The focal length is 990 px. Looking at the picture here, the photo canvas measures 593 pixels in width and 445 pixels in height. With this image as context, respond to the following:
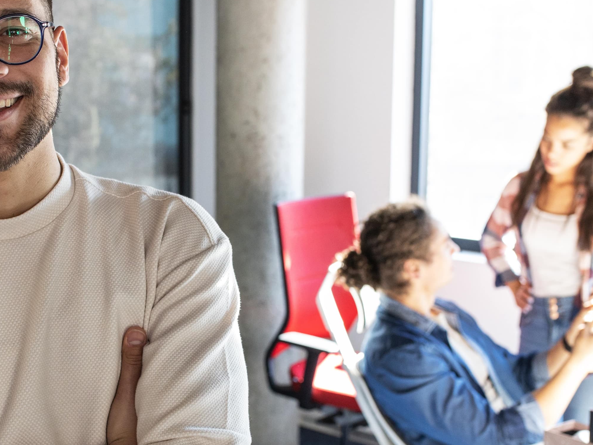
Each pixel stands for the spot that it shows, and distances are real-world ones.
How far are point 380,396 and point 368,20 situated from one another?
2386 millimetres

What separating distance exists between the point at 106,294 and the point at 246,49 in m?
2.88

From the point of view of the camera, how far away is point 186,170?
16.4 feet

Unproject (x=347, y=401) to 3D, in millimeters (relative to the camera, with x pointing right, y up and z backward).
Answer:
(180, -641, -3564)

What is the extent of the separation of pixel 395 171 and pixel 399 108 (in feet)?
0.91

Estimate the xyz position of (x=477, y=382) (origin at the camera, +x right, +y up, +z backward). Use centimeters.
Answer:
(45, -40, -250)

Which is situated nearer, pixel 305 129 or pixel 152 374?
pixel 152 374

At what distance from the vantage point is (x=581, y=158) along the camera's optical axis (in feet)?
11.2

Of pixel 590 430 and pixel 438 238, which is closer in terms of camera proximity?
pixel 590 430

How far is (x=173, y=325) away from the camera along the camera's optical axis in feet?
4.17

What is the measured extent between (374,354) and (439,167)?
90.0 inches

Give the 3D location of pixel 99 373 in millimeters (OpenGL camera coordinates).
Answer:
(-252, -194, -1247)

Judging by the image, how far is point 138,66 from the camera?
486 centimetres

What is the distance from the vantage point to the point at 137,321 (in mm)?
1281

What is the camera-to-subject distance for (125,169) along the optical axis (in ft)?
16.2

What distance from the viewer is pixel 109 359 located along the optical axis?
49.3 inches

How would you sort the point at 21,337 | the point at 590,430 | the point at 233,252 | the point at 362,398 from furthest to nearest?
the point at 233,252 > the point at 362,398 > the point at 590,430 > the point at 21,337

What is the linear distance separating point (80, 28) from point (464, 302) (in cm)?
220

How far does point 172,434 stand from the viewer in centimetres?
122

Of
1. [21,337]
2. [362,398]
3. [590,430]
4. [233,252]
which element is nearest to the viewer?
[21,337]

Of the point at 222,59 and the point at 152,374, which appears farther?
the point at 222,59

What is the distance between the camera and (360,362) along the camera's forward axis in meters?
2.51

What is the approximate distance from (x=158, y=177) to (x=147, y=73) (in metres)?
0.53
